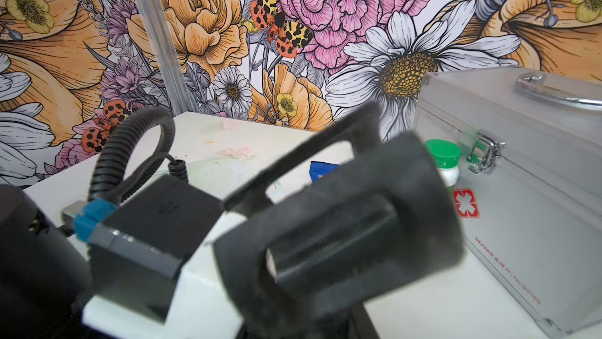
Question: How far ahead of the fingertips, along the gripper's axis, is the silver first-aid case at [556, 180] in cm? Round it. Digits only.
Answer: 10

Question: Could you tell me how far to the left or right the silver first-aid case at [556, 180] is from the fingers in cm? Round it.
Answer: right by 20

